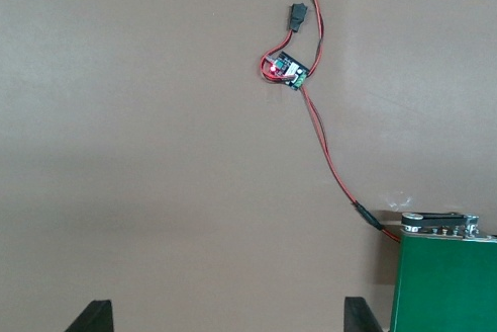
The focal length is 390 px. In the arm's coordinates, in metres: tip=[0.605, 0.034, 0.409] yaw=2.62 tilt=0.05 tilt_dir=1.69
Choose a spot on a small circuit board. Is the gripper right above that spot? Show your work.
Small circuit board: at (285, 64)
Spot straight below the gripper: (241, 166)
Error right in the image ≈ 0.065 m
Error up in the image ≈ 0.144 m
Image right, in the arm's axes = (cos(yaw), sin(yaw)) = (cos(2.62), sin(2.62)) = (-0.867, 0.498)
Image up, in the arm's axes = (-sin(yaw), cos(yaw)) = (-0.498, -0.867)
Move = error right × image right + error up × image up = 0.065 × (-0.867, 0.498) + 0.144 × (-0.498, -0.867) = (-0.128, -0.092) m
Target = tip + move = (0.605, 0.034) + (-0.128, -0.092) = (0.477, -0.058) m
Distance to move = √((-0.128)² + (-0.092)²) = 0.158 m
Lined up (within 0.02 m)? 0.158 ≥ 0.02, so no
